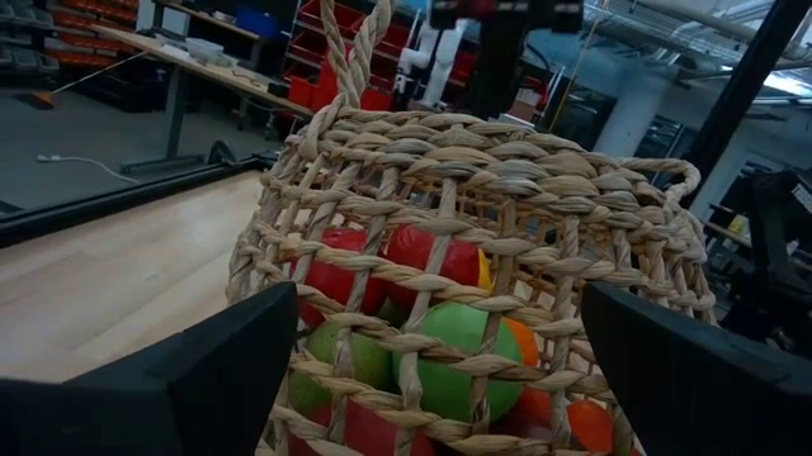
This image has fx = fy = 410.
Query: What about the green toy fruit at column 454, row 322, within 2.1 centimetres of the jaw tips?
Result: no
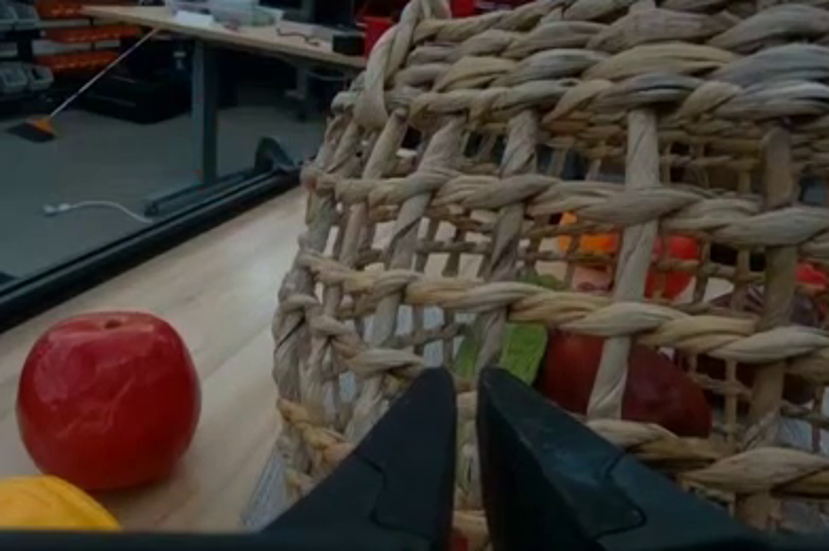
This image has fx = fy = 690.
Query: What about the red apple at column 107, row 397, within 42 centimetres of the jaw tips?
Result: yes
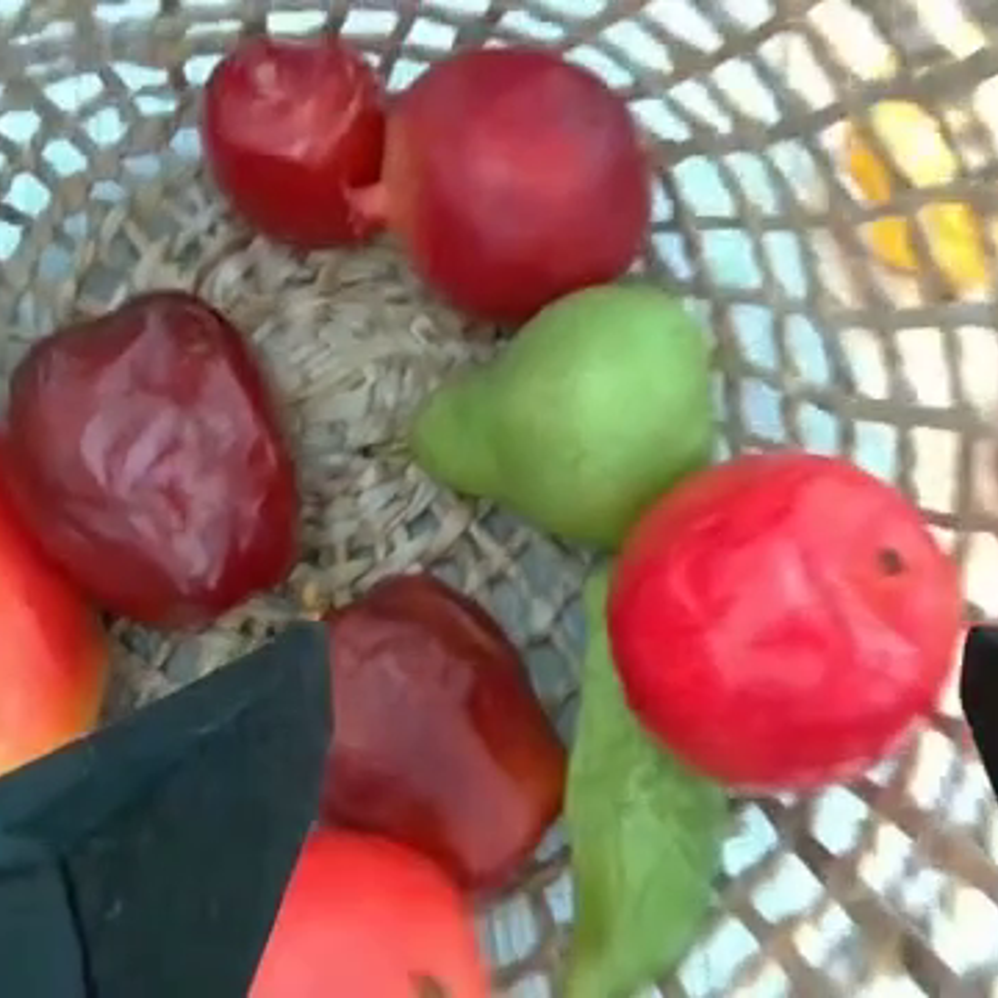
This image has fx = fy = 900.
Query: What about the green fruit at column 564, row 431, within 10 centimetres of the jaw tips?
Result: no
